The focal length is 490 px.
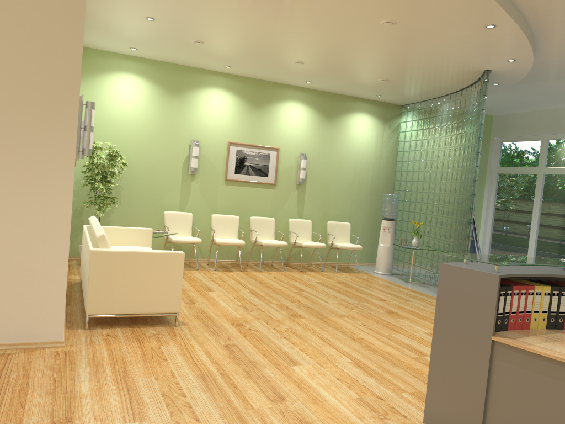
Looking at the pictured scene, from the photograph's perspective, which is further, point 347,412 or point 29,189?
point 29,189

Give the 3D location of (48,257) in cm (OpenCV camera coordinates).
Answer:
(-188, 37, 393)

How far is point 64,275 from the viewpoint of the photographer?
399 cm

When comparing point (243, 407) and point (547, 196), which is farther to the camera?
point (547, 196)

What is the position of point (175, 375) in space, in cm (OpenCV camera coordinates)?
(-80, 122, 366)

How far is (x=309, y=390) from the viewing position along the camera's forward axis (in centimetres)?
360

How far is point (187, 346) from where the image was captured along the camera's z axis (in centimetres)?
431

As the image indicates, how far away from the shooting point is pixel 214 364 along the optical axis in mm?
3941

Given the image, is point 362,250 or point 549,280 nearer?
point 549,280

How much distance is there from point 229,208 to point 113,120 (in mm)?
2449

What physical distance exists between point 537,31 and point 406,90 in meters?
3.15

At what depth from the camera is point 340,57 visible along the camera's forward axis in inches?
271

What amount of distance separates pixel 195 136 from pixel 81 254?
311cm

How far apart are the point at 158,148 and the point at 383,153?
14.8 feet

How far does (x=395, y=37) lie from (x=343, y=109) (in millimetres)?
3765

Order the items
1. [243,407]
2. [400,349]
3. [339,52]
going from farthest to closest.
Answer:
[339,52], [400,349], [243,407]

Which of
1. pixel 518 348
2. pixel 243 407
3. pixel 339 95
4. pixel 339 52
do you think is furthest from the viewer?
pixel 339 95

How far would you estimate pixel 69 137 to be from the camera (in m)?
3.92

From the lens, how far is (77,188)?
7753mm

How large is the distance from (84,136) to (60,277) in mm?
1269

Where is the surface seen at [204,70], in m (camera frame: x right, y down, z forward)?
(-1.33, -2.43, 8.41)

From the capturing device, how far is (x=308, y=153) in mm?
9328

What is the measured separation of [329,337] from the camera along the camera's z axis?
16.3ft
